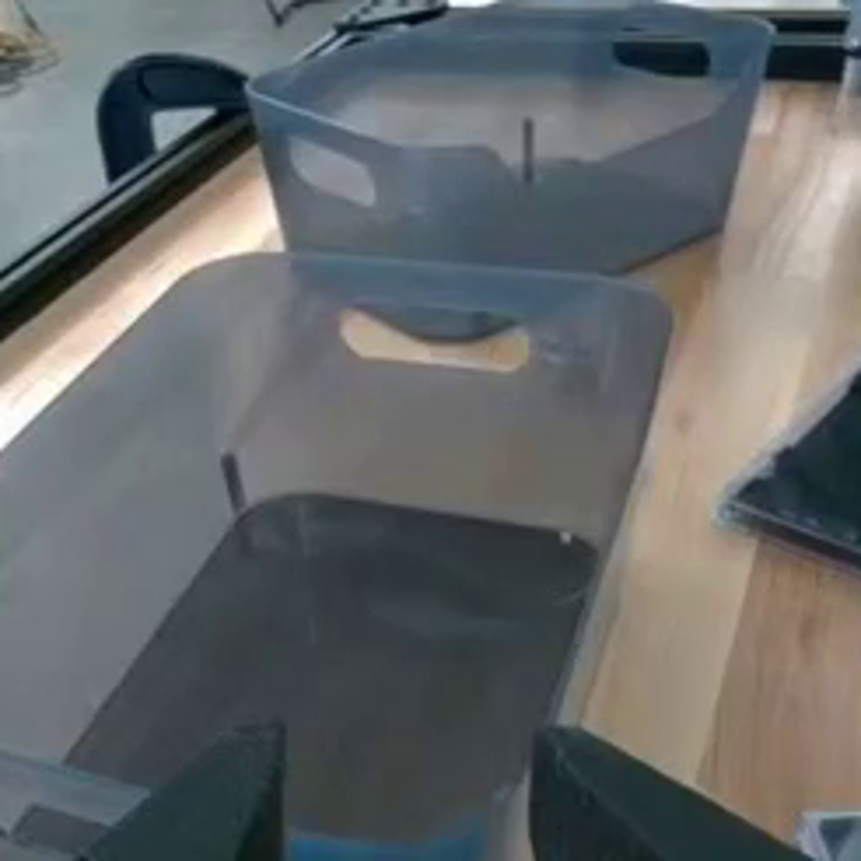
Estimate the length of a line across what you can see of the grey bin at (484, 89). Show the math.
Actual size: about 20.9 cm
Edges: (252, 109), (744, 143)
Apparent size = sqrt((744 - 252)^2 + (143 - 109)^2) = 493 px
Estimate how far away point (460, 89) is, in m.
0.56
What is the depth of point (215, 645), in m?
0.32
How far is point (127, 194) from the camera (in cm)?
57.7
